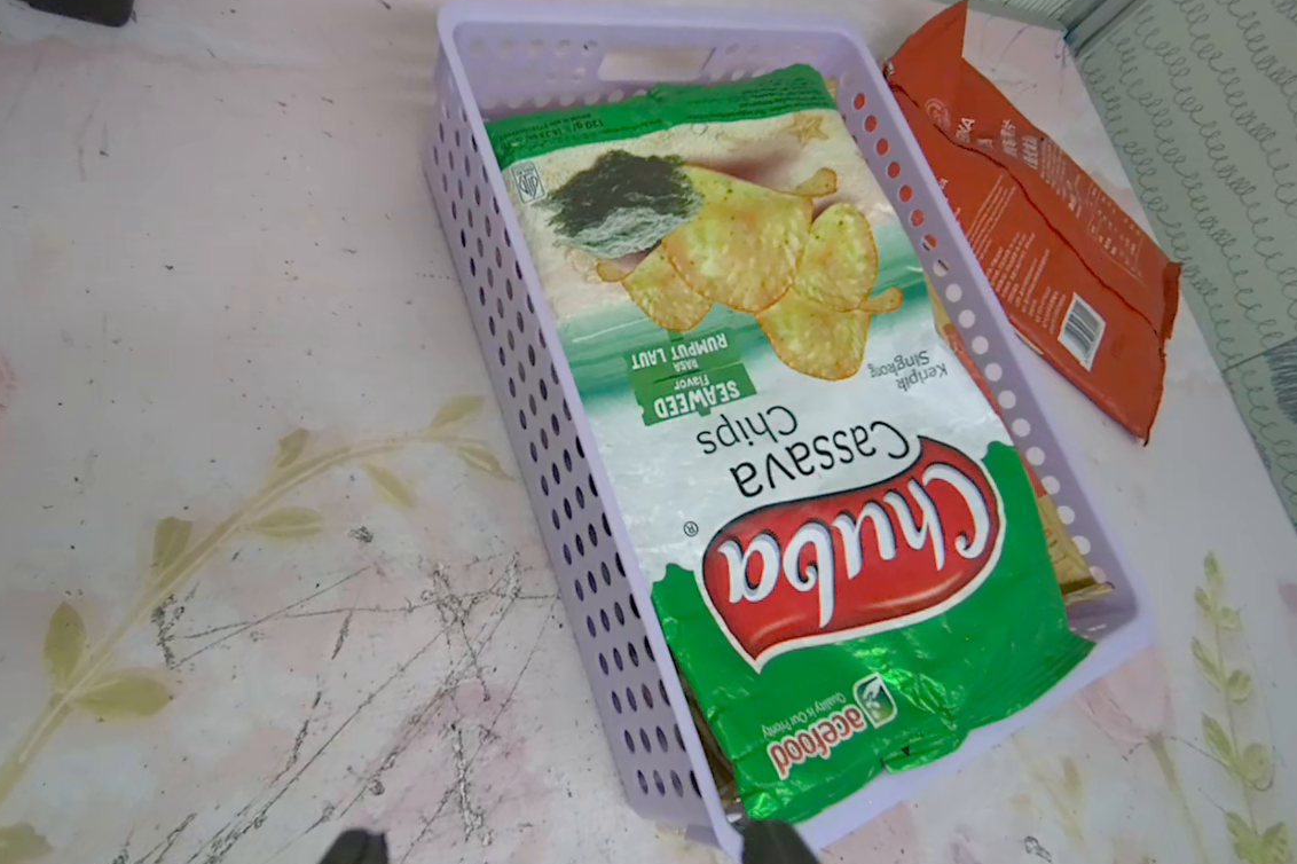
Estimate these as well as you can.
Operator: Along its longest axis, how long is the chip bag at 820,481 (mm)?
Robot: about 286 mm
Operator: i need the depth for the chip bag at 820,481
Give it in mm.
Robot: about 306 mm
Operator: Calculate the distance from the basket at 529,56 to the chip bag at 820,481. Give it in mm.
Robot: about 230 mm
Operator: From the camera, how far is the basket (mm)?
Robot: about 369 mm
